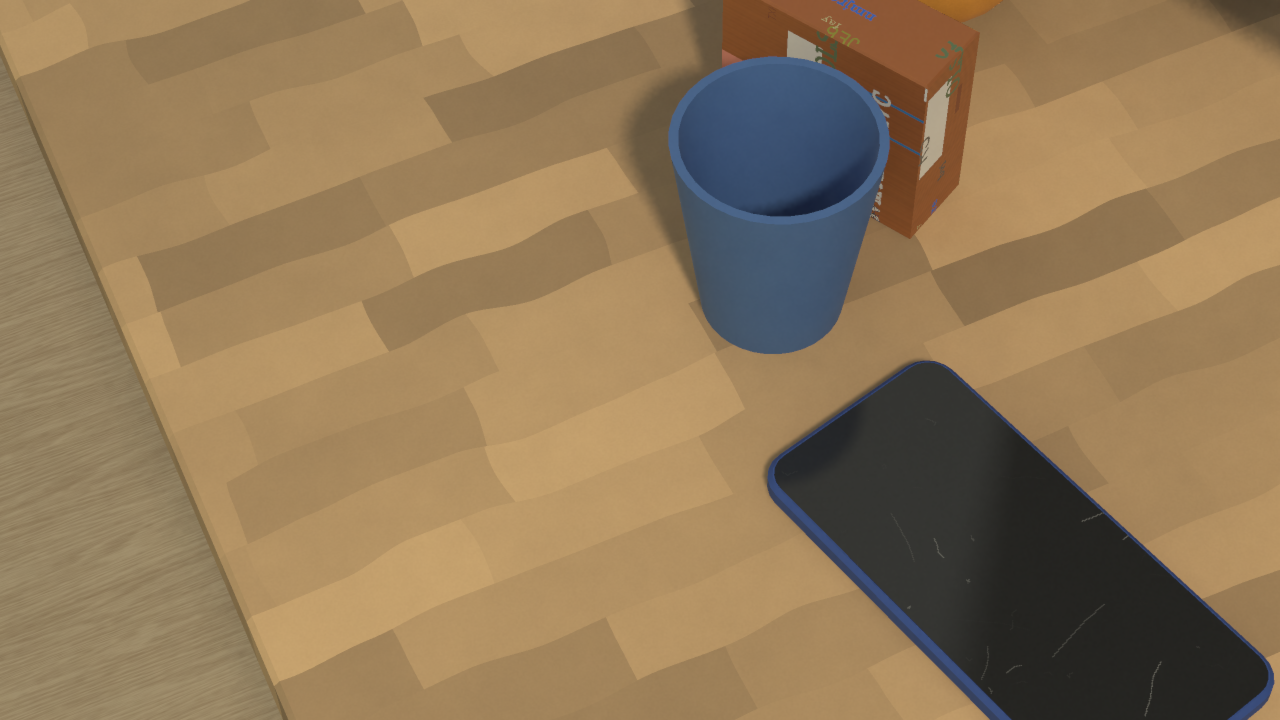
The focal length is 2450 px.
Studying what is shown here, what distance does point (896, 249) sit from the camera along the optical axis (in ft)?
2.687

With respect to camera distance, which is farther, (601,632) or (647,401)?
(647,401)

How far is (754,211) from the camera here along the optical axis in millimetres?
806

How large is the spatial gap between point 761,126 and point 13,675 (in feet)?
3.773

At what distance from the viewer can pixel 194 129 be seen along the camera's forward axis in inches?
33.66

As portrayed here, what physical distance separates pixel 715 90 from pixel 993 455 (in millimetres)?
143

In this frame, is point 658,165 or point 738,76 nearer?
point 738,76

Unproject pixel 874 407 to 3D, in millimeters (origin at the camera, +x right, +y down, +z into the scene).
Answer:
(74, 15, 772)

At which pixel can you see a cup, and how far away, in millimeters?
(776,167), 793 millimeters

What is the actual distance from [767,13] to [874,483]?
0.510 feet

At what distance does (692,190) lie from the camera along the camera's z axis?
0.732 meters

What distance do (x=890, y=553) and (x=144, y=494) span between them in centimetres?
121.2

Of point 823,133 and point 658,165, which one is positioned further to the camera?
point 658,165

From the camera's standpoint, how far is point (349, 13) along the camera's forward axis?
88.6 cm

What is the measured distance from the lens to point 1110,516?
74.8cm

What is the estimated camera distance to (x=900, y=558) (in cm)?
73.9

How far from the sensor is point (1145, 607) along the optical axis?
0.728 m

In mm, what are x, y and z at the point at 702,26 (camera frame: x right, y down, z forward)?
(22, -120, 880)
